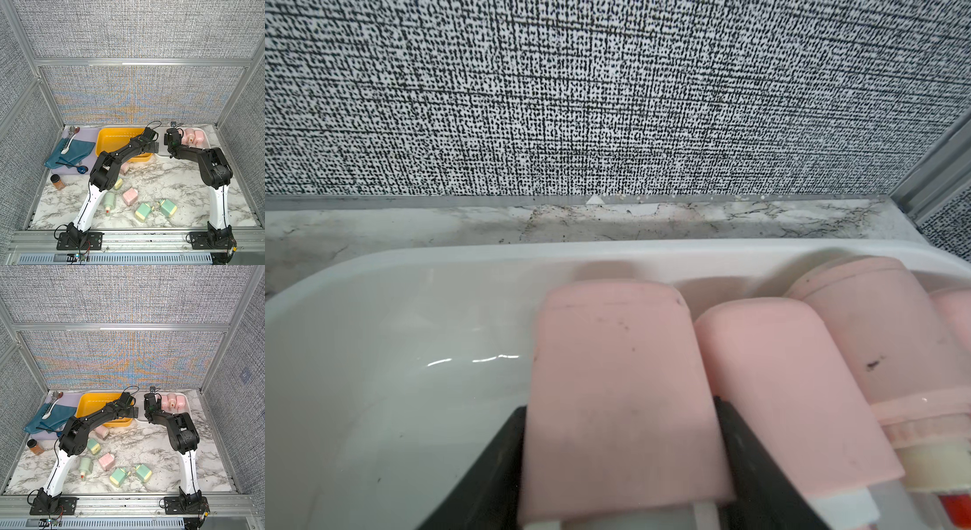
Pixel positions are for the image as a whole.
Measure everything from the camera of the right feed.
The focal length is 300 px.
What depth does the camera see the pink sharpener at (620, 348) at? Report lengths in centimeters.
8.4 cm
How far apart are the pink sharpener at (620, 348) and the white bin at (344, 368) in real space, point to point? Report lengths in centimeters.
12.8 cm
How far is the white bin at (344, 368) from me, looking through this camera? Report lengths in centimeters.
12.9 cm
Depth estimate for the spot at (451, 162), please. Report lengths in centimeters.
24.9 cm
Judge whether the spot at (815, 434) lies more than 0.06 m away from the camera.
yes
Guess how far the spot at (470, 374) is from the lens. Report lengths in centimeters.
17.2 cm
